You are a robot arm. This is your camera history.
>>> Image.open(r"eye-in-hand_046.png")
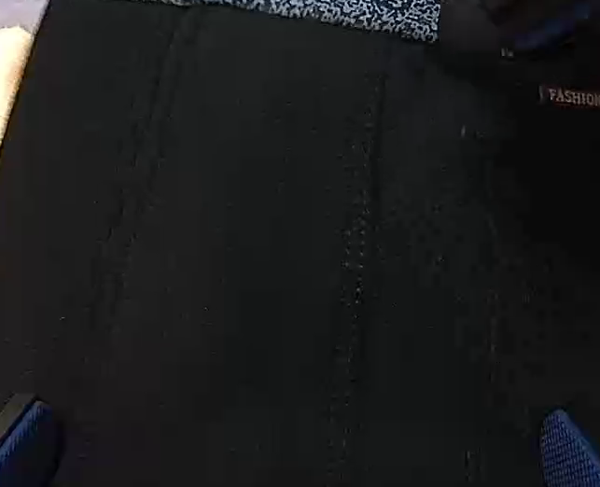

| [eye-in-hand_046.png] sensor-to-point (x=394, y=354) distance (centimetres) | 11 |
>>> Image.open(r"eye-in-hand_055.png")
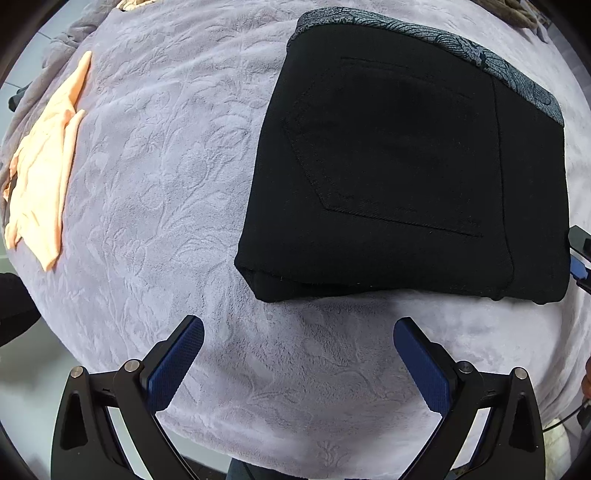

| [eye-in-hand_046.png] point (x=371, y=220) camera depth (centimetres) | 12 |
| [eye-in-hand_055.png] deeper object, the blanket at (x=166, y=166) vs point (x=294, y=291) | blanket at (x=166, y=166) |
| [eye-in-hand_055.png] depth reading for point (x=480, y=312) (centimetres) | 13 |
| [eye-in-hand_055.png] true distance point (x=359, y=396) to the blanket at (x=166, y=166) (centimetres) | 25 |
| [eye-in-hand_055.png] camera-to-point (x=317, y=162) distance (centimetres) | 13 |
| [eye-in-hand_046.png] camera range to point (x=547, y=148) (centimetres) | 12 |
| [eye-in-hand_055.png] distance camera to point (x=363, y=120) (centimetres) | 13 |
